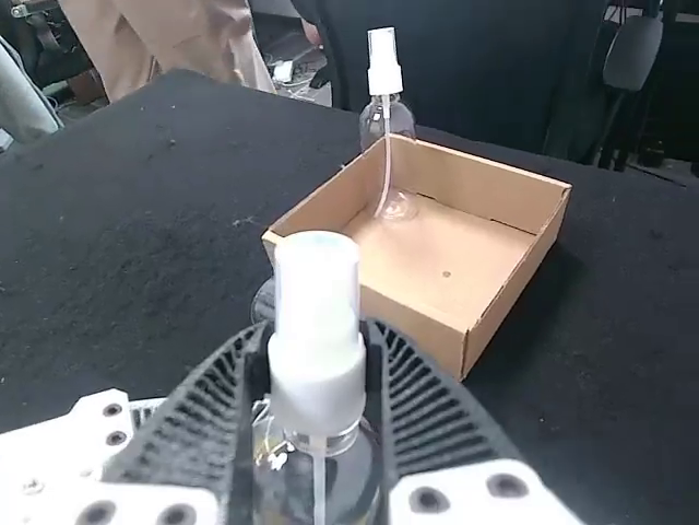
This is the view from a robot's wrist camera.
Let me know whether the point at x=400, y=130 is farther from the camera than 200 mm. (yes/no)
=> Yes.
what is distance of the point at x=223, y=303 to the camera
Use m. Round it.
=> Approximately 0.33 m.
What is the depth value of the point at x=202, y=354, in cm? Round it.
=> I'd estimate 31 cm.
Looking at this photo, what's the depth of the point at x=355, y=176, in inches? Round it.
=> The point at x=355, y=176 sits about 14 in away.
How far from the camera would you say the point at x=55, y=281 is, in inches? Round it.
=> 14 in.
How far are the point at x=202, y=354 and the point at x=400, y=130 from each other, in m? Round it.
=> ~0.20 m
